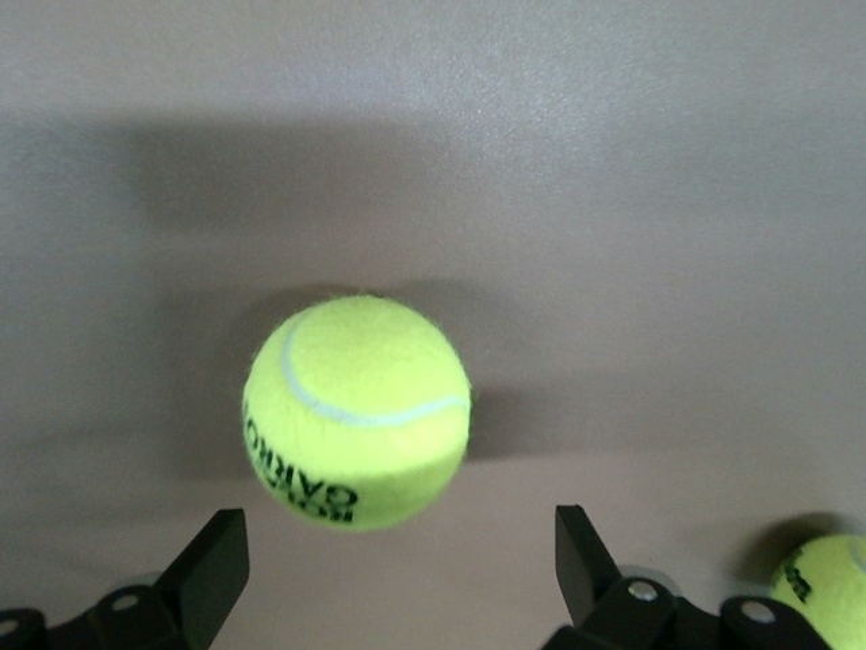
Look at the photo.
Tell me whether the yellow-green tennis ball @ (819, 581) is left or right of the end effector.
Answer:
Going by the photo, right.
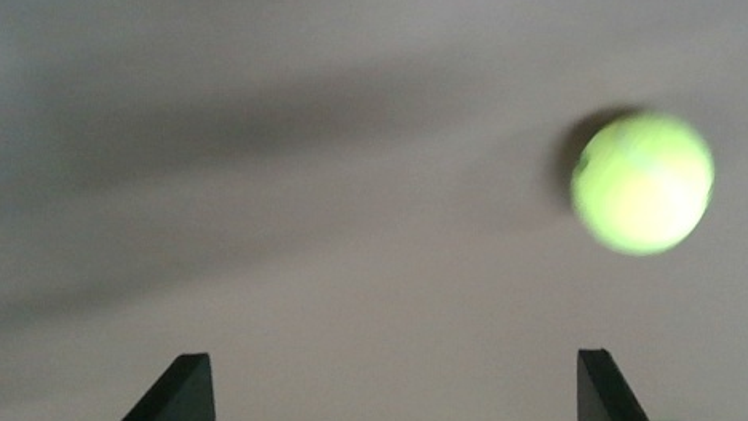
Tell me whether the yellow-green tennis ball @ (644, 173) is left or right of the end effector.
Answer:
Going by the photo, right.
